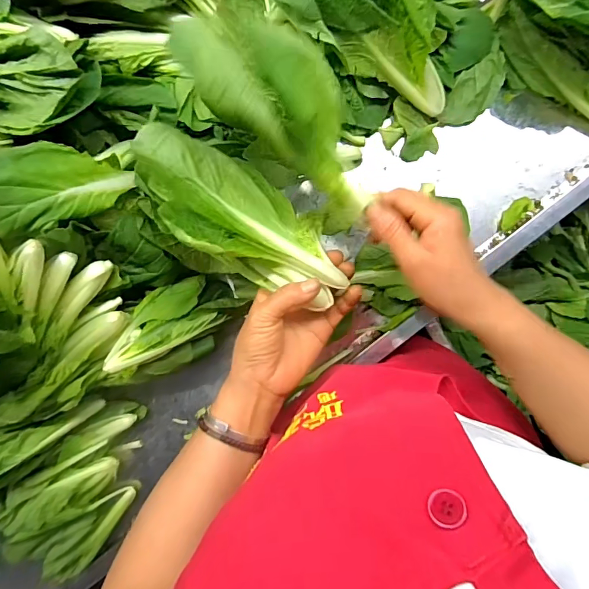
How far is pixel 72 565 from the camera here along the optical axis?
0.49 meters

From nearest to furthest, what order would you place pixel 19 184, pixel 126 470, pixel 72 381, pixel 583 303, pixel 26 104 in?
pixel 19 184, pixel 26 104, pixel 72 381, pixel 126 470, pixel 583 303

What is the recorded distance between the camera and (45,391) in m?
0.40

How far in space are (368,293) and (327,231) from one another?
78 millimetres

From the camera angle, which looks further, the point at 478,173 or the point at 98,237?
the point at 478,173

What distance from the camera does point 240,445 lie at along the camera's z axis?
35.5cm

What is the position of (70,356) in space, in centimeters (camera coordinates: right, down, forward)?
(-20.3, 5.5, 39.9)

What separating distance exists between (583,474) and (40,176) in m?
0.41

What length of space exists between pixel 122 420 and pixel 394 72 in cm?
44.8

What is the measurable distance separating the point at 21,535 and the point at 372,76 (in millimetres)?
580

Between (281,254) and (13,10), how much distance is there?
29.6 cm

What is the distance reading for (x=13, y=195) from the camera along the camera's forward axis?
12.66 inches

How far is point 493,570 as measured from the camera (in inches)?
7.73

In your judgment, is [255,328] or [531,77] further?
[531,77]

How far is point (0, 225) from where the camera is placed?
0.33 metres

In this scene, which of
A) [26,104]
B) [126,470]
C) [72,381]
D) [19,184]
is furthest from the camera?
[126,470]

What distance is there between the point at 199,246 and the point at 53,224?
0.12 metres

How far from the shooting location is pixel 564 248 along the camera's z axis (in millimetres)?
633

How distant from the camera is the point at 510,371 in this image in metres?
0.34

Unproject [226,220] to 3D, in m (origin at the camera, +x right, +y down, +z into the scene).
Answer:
(-0.051, -0.057, 0.324)

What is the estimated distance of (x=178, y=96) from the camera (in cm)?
40.0

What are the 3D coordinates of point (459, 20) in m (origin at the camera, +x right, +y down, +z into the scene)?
(0.161, -0.266, 0.394)

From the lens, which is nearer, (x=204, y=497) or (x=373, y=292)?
(x=204, y=497)
